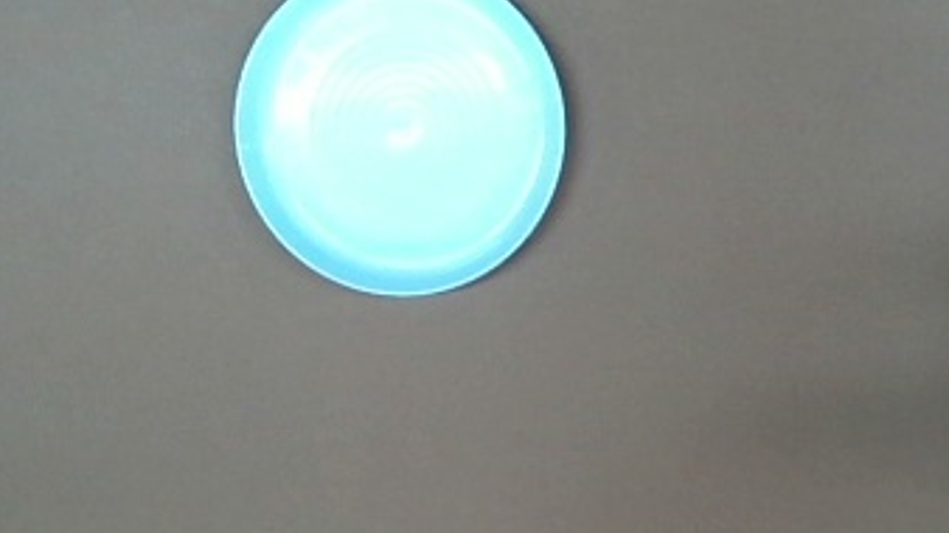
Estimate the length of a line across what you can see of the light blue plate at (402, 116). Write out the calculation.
Actual span ≈ 18.3 cm
Opposite edges: (237, 127), (562, 127)
Span in pixels = 562 − 237 = 325 px
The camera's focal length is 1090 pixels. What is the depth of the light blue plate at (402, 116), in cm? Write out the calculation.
Depth = focal length × actual span ÷ span in pixels = 1090 × 18.3 ÷ 325 = 61.4 cm
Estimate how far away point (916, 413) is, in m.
0.630
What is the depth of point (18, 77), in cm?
62.6
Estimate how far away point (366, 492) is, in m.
0.656
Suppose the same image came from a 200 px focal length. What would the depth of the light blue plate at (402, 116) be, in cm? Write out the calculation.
Depth = focal length × actual span ÷ span in pixels = 200 × 18.3 ÷ 325 = 11.3 cm
